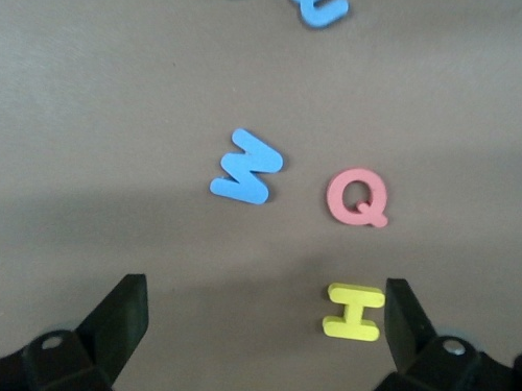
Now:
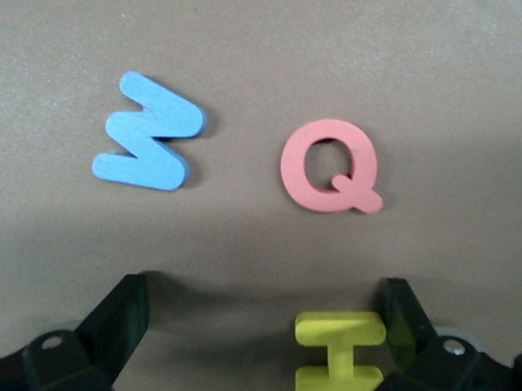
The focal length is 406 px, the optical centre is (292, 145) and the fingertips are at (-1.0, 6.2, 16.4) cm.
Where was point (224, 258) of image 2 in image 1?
[287, 247]
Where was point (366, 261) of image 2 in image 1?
[375, 255]
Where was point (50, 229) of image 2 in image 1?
[178, 222]
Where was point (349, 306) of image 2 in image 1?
[362, 282]
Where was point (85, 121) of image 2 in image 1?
[207, 157]
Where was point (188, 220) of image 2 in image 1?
[266, 223]
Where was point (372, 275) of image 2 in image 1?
[378, 264]
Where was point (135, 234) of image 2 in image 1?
[231, 228]
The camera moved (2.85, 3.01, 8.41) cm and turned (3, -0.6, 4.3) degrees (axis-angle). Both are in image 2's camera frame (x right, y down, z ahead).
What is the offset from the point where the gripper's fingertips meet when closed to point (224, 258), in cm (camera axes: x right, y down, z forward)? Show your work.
Match in image 1: (287, 247)
Lens distortion: small
Corrected for the turn = (287, 247) rotated by (-3, 0.6, -4.3) degrees = (300, 270)
Shift in x = 300 - 224 = 76 px
Pixels from centre = 300 - 292 = 8 px
Depth = (focal length · move right - pixels from centre · move ahead) / shift = (406 · 2.85 - 8 · 8.41) / 76 = (1157.1 - 67.28) / 76 = 1089.82 / 76 = 14.3 cm
Right of the camera = (x - centre x) · depth / focal length = (224 - 292) · 14.3 / 406 = -2.4 cm
Down from the camera = (y - centre y) · depth / focal length = (258 - 145) · 14.3 / 406 = 4.0 cm
From the fingertips = (right, down, depth) - fingertips = (-2.4, 4.0, 14.3) - (-1.0, 6.2, 16.4) = (-1.4, -2.2, -2.1) cm
Between the fingers? no
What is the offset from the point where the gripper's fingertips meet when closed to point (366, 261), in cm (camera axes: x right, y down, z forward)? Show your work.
Match in image 1: (375, 255)
Lens distortion: small
Corrected for the turn = (375, 255) rotated by (-3, 0.6, -4.3) degrees = (390, 272)
Shift in x = 390 - 366 = 24 px
Pixels from centre = 390 - 292 = 98 px
Depth = (focal length · move right - pixels from centre · move ahead) / shift = (406 · 2.85 - 98 · 8.41) / 24 = (1157.1 - 824.18) / 24 = 332.92 / 24 = 13.9 cm
Right of the camera = (x - centre x) · depth / focal length = (366 - 292) · 13.9 / 406 = 2.5 cm
Down from the camera = (y - centre y) · depth / focal length = (261 - 145) · 13.9 / 406 = 4.0 cm
From the fingertips = (right, down, depth) - fingertips = (2.5, 4.0, 13.9) - (-1.0, 6.2, 16.4) = (3.5, -2.2, -2.5) cm
Between the fingers? no
